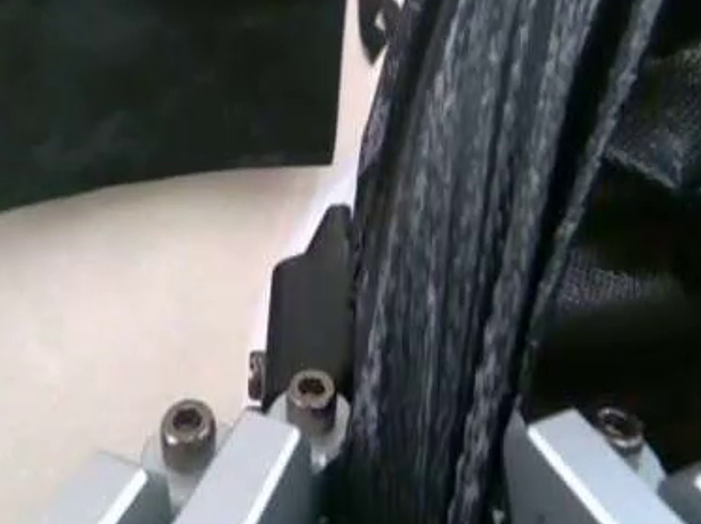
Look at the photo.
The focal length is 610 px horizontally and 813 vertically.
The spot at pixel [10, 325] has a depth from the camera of 461 millimetres.
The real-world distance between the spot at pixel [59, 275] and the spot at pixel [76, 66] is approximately 137 millimetres.
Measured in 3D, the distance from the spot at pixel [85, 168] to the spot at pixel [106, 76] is 54 millimetres.
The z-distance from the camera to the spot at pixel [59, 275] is 468 millimetres.
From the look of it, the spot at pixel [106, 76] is 411 millimetres from the camera.
